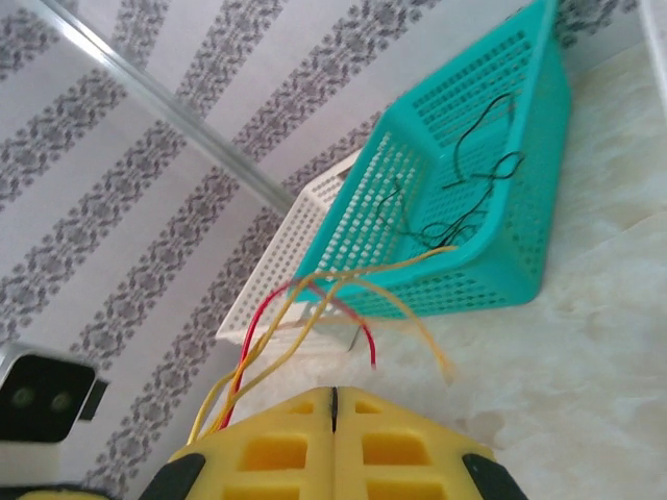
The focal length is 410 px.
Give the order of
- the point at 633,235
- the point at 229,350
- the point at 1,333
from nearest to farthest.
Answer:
the point at 633,235 < the point at 1,333 < the point at 229,350

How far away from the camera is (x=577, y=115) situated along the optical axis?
42.9 cm

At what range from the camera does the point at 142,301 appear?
0.716m

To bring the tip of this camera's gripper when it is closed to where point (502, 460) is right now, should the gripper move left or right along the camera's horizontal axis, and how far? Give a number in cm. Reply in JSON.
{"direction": "right", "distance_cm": 11.0}

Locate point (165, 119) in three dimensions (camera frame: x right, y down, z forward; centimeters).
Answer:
(-33.2, -26.6, 80.3)

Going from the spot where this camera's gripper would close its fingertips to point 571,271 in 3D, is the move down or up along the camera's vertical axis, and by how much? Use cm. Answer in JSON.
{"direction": "up", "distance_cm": 2.2}

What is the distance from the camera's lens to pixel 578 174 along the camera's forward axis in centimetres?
37.4

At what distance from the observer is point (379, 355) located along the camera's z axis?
0.431 metres

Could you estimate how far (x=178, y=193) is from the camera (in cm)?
79.3

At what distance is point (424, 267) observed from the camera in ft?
0.912

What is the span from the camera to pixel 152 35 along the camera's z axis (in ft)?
2.275

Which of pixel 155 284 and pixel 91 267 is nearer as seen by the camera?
pixel 91 267

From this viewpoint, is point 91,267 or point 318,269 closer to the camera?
point 318,269

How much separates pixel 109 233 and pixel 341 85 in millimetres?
465

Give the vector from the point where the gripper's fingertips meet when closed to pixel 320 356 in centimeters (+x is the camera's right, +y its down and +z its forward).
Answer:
(-1.8, 9.5, 43.1)

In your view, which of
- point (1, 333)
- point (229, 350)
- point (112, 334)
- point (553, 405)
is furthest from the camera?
point (229, 350)

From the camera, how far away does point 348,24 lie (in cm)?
54.4

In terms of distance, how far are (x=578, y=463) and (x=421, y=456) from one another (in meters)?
0.223

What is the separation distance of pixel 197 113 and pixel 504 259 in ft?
2.328

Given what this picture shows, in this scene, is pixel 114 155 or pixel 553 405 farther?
pixel 114 155

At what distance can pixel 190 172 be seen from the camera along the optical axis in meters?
0.815

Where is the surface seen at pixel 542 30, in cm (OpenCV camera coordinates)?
(18.5, -19.9, 36.0)

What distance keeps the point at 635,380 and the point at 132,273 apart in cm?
71.5

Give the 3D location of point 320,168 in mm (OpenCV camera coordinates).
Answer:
(-26, -167, 797)

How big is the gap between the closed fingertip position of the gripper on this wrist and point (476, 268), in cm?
21.3

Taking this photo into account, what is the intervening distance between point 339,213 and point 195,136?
1.535 ft

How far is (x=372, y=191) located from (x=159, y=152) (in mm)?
475
